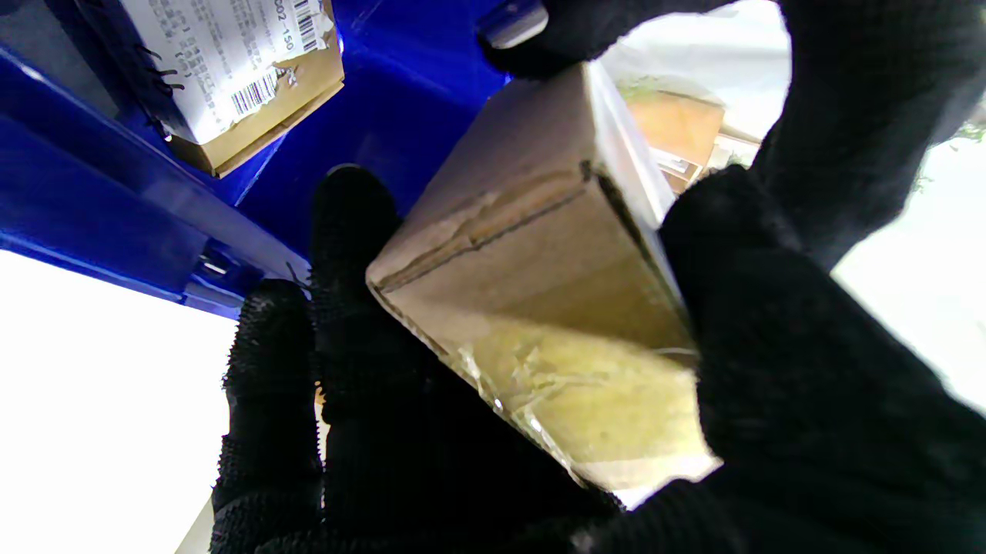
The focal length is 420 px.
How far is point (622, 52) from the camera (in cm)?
97.2
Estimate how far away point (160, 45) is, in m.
0.17
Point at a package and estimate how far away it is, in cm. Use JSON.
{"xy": [518, 274], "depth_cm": 7.2}
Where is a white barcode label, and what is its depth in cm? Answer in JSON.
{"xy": [258, 93], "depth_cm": 21.4}
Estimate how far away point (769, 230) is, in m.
0.07
